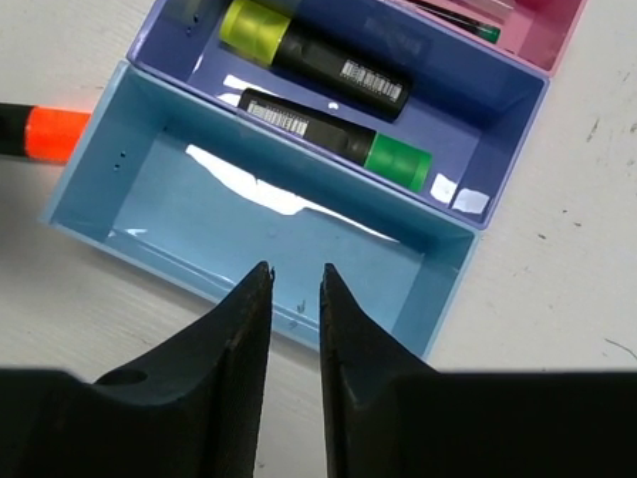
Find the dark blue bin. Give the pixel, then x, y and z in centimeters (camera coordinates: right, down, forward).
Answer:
(511, 150), at (8.4, -3.9, 24.2)

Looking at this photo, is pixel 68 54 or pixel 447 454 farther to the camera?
pixel 68 54

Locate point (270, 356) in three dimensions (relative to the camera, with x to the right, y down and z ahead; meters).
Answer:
(-0.025, 0.062, 0.299)

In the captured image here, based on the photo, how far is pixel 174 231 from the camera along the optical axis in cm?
29.4

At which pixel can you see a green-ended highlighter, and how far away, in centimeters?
[347,142], 28.5 centimeters

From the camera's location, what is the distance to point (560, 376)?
0.113 ft

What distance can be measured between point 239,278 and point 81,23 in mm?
164

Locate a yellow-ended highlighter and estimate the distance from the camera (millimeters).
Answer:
(292, 41), 285 millimeters

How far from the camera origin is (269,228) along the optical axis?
297mm

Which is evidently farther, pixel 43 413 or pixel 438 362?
pixel 438 362

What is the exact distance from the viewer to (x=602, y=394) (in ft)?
0.110

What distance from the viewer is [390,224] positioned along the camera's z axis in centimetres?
29.3

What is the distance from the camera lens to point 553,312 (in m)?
0.308

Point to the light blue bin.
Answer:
(93, 222)

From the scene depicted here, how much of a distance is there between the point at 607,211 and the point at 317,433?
203 mm

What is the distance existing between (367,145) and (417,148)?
0.109 ft

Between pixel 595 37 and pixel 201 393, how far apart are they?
331 millimetres

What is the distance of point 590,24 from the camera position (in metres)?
0.315

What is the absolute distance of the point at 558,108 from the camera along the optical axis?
0.313 m

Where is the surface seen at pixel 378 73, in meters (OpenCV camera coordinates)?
(0.032, -0.087, 0.290)

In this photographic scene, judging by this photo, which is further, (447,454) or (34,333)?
(34,333)
